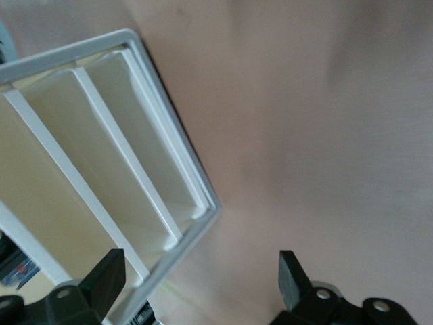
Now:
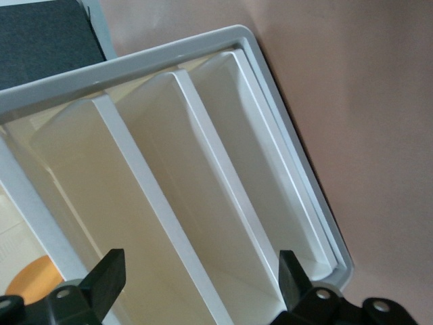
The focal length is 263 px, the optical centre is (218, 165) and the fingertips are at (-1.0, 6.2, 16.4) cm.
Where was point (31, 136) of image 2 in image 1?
out of view
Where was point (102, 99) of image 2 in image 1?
[12, 93]
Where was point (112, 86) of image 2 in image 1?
[18, 80]
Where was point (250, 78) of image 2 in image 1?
[137, 72]
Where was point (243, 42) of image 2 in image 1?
[131, 43]
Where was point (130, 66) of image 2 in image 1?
[34, 66]
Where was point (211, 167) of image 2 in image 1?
[111, 144]
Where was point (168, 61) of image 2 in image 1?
[67, 61]
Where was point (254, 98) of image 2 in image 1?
[141, 88]
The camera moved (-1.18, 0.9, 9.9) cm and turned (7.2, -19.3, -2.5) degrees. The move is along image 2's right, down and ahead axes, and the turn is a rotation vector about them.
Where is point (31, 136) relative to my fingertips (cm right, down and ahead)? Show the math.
Same point in image 1: out of view, so can't triangulate
Estimated depth ≈ 17.5 cm
Right of the camera ≈ -12.6 cm
Down from the camera ≈ -1.9 cm
Offset = (right, down, depth) − fingertips = (-12.6, -1.9, 17.5) − (-1.0, 6.2, 16.4) = (-11.6, -8.1, 1.1) cm
Would closing now pinch that exact spot? no
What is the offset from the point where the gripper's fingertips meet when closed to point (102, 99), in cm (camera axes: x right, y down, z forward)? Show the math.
Same point in image 1: (12, 93)
Lens distortion: small, but the parallax is too slight for a reliable depth
Estimated depth ≈ 17.9 cm
Right of the camera = (x − centre x) × depth / focal length = (102 − 218) × 17.9 / 263 = -7.9 cm
Down from the camera = (y − centre y) × depth / focal length = (99 − 165) × 17.9 / 263 = -4.5 cm
Offset = (right, down, depth) − fingertips = (-7.9, -4.5, 17.9) − (-1.0, 6.2, 16.4) = (-6.9, -10.7, 1.5) cm
Would closing now pinch that exact spot? no
